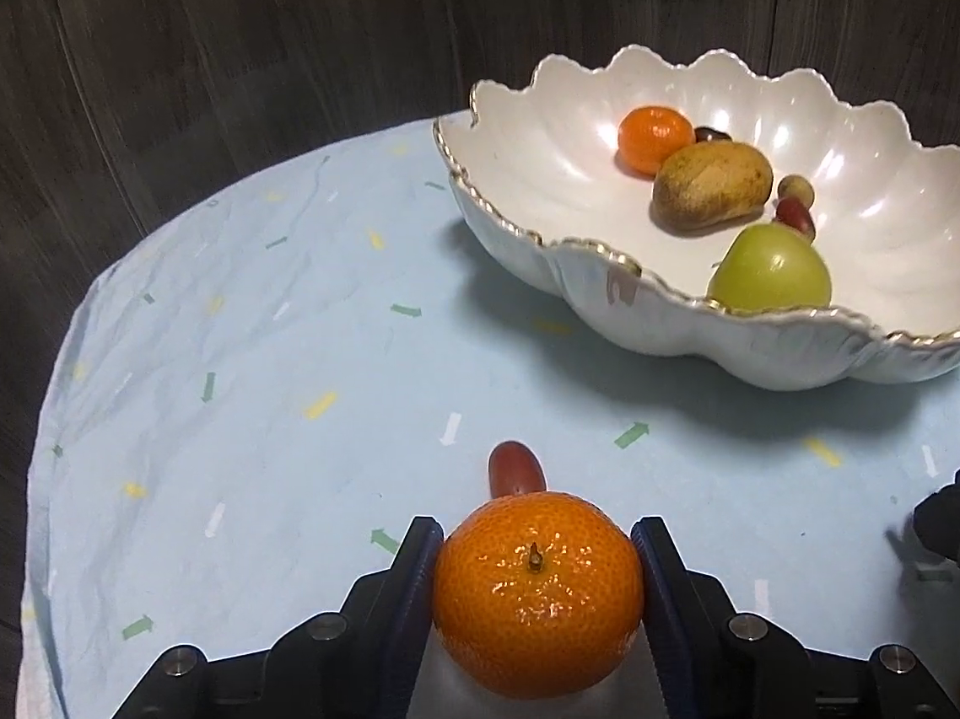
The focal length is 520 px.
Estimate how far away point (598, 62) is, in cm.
47.7
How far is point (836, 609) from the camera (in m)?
0.131
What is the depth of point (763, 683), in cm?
6.0
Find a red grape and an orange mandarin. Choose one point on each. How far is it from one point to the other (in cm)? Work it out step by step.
Red grape: pixel (515, 470), depth ~ 15.8 cm
Orange mandarin: pixel (539, 597), depth ~ 9.0 cm
Gap across the image ~ 1.6 cm
Depth gap = 15.8 - 9.0 = 6.8 cm
Distance = sqrt(gap across the image**2 + depth gap**2) = sqrt(1.6**2 + 6.8**2) = 7.0 cm
